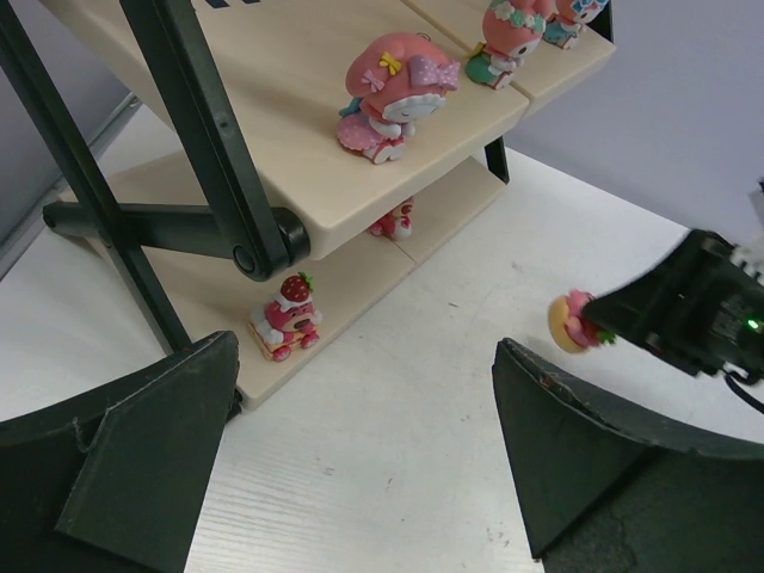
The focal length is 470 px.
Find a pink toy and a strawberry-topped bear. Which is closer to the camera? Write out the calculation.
Pink toy: at (399, 80), depth ≈ 17.7 cm
Strawberry-topped bear: at (282, 325), depth ≈ 35.5 cm
Comparison: 17.7 < 35.5
Answer: pink toy
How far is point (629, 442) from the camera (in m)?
0.070
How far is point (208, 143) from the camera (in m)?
0.166
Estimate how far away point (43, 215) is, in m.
0.368
